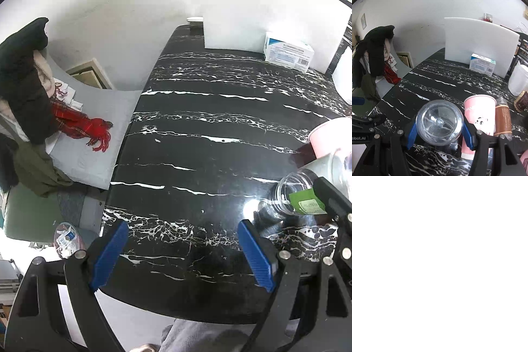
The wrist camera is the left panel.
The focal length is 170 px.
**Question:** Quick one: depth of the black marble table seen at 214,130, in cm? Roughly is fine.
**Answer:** The camera is 25 centimetres from the black marble table seen at 214,130.

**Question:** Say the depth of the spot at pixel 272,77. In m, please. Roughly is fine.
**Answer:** I'd estimate 0.27 metres.

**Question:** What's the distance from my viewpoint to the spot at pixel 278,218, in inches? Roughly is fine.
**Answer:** Roughly 8 inches.

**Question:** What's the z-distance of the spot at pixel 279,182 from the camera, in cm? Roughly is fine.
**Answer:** It's about 19 centimetres away.

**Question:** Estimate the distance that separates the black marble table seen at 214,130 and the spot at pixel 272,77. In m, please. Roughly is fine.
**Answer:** roughly 0.21 metres

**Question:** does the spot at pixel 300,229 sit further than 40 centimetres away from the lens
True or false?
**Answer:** false

